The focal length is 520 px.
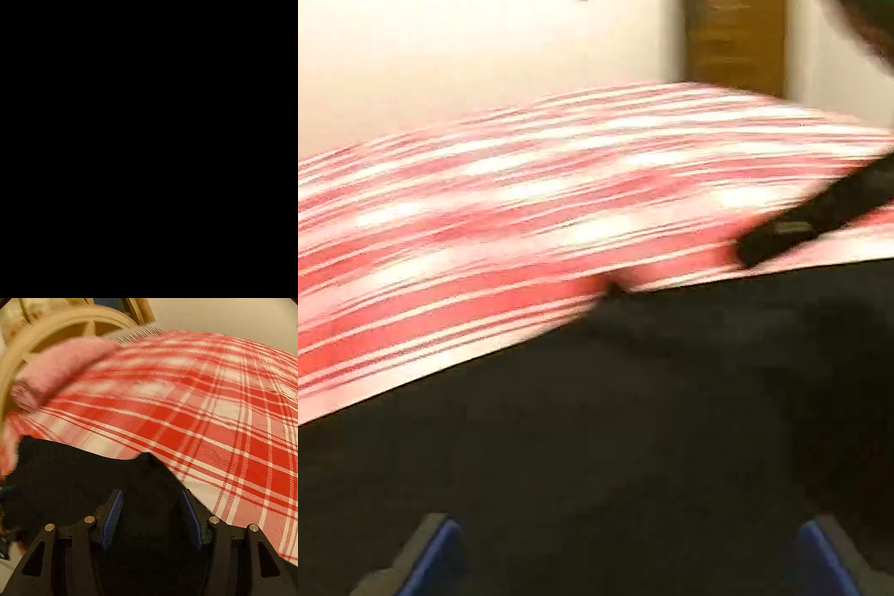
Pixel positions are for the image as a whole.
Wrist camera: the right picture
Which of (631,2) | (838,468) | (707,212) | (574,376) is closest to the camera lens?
(838,468)

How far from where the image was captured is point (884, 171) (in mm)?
161

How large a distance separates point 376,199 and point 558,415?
52.2 centimetres

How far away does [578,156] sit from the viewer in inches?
28.28

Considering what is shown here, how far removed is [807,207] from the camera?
0.171 metres

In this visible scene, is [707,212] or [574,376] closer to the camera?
[574,376]

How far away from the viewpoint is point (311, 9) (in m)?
1.666

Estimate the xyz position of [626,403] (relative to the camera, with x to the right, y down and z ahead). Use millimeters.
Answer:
(13, 46, 222)

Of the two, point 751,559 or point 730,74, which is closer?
point 751,559

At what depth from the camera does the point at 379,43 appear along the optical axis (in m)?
1.876

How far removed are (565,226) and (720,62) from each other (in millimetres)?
2300

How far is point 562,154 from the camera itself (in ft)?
2.446

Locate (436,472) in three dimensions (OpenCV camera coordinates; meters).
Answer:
(-0.066, 0.068, 0.194)

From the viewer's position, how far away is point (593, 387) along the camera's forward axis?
0.232 metres

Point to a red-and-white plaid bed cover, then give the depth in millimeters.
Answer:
(406, 266), 420 millimeters

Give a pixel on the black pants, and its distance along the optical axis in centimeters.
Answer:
[643, 453], 19.8 centimeters

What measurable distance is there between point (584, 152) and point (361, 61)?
66.66 inches

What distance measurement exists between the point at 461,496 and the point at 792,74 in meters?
3.151

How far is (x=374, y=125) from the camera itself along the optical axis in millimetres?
2016
